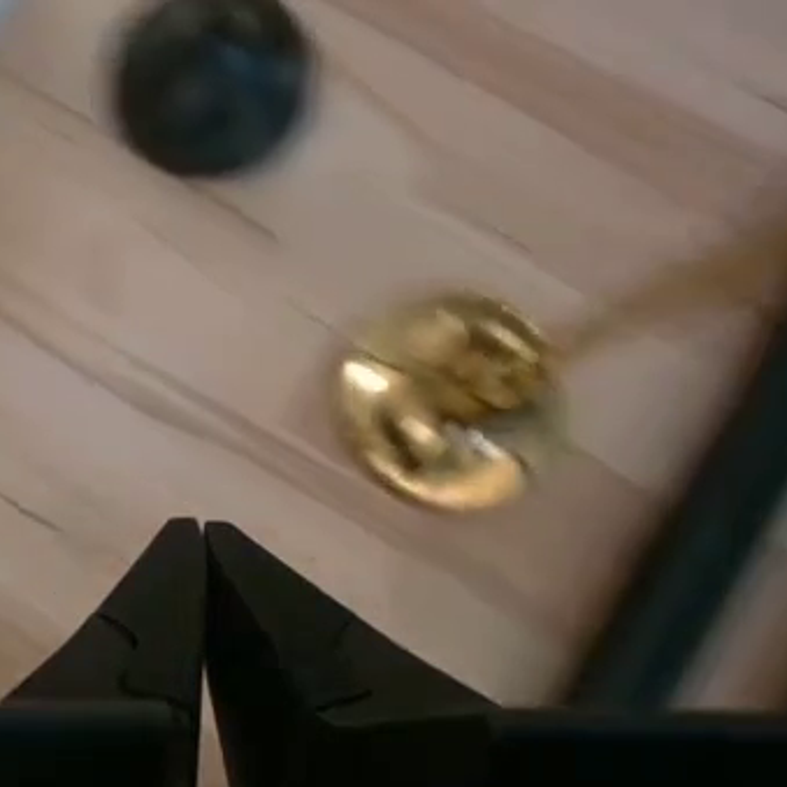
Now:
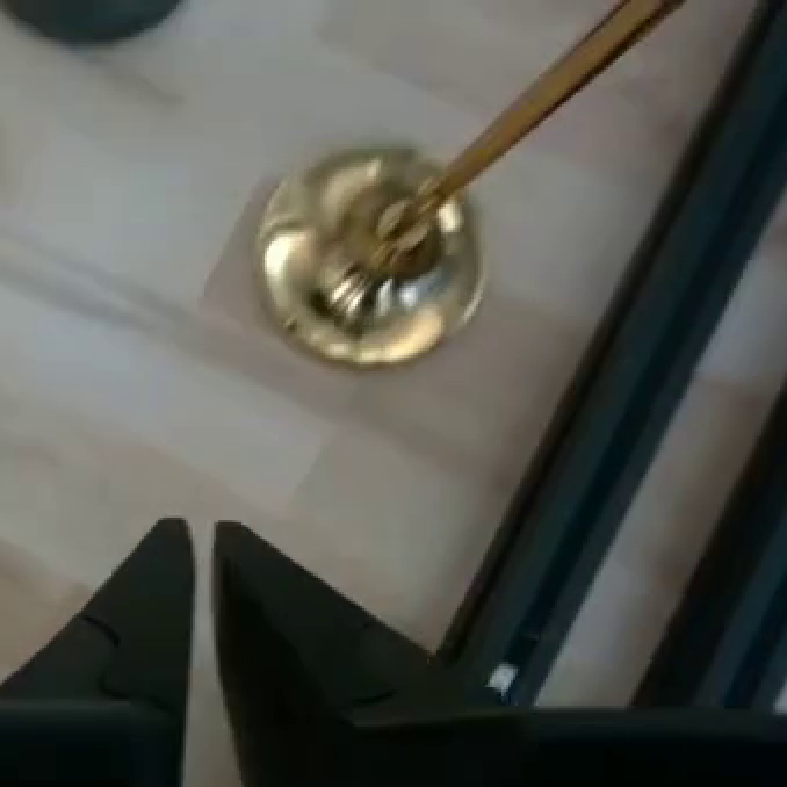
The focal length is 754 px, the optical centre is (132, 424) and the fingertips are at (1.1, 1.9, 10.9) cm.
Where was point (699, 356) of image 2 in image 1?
[777, 524]
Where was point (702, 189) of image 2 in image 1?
[786, 370]
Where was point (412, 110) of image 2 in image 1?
[496, 267]
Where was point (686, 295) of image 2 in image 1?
[765, 470]
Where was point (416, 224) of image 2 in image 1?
[494, 375]
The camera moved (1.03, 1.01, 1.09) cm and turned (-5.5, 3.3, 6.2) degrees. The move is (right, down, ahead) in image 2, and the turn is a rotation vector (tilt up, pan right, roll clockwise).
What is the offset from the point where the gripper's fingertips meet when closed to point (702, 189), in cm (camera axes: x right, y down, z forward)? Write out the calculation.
Match in image 1: (786, 370)
Lens distortion: small
Without the rotation = (786, 370) rotated by (5.5, -3.3, -6.2) degrees = (710, 235)
Parallax in y = 235 - 189 = 46 px
Pixels from centre = 235 - 424 = -189 px
Depth = (focal length * move down - pixels from centre * move ahead) / parallax = (754 * 1.01 - (-189) * 1.09) / 46 = (761.54 - (-206.01)) / 46 = 967.55 / 46 = 21.0 cm
Right of the camera ~ 16.1 cm
Down from the camera ~ -6.6 cm
From the fingertips = (right, down, depth) - fingertips = (16.1, -6.6, 21.0) - (1.1, 1.9, 10.9) = (15.0, -8.5, 10.1) cm
Would the fingertips close on that exact spot? no
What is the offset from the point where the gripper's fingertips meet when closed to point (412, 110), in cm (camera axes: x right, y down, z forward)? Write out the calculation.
Match in image 1: (496, 267)
Lens distortion: small
Without the rotation = (496, 267) rotated by (5.5, -3.3, -6.2) degrees = (430, 158)
Parallax in y = 158 - 110 = 48 px
Pixels from centre = 158 - 424 = -266 px
Depth = (focal length * move down - pixels from centre * move ahead) / parallax = (754 * 1.01 - (-266) * 1.09) / 48 = (761.54 - (-289.94)) / 48 = 1051.48 / 48 = 21.9 cm
Right of the camera = (x - centre x) * depth / focal length = (412 - 132) * 21.9 / 754 = 8.1 cm
Down from the camera = (y - centre y) * depth / focal length = (110 - 424) * 21.9 / 754 = -9.1 cm
From the fingertips = (right, down, depth) - fingertips = (8.1, -9.1, 21.9) - (1.1, 1.9, 10.9) = (7.0, -11.0, 11.0) cm
Would the fingertips close on that exact spot? no
